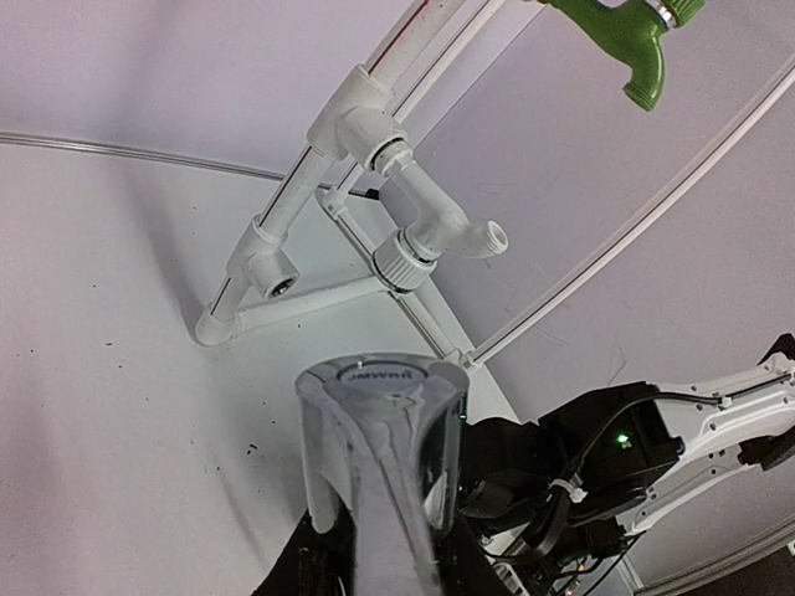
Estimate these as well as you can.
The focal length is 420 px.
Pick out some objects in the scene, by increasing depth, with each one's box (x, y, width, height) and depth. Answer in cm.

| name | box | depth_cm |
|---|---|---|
| green plastic faucet | [539, 0, 167, 111] | 16.7 |
| white plastic faucet | [374, 142, 134, 119] | 25.1 |
| white pipe frame | [195, 0, 309, 353] | 33.3 |

